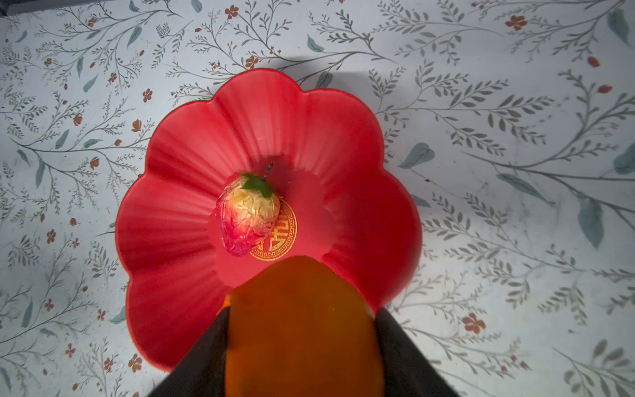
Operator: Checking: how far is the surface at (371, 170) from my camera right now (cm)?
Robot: It's about 16.9 cm away.
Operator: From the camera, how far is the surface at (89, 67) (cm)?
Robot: The camera is 32.1 cm from the surface at (89, 67).
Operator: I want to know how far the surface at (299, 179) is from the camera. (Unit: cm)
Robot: It's about 22.2 cm away.
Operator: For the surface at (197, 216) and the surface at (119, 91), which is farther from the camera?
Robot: The surface at (119, 91) is the more distant one.
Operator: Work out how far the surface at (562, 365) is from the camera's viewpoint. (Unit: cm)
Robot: Roughly 15.9 cm from the viewpoint.
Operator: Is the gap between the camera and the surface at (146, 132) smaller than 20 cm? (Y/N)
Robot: N
